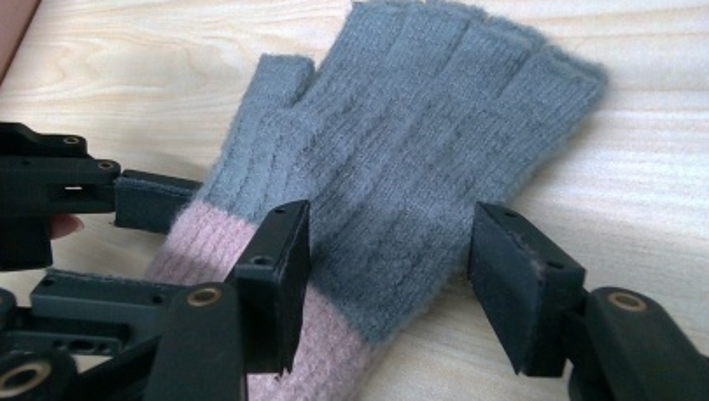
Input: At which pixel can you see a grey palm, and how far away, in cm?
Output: (403, 167), 12.5 centimeters
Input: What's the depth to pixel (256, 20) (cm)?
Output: 19.7 centimeters
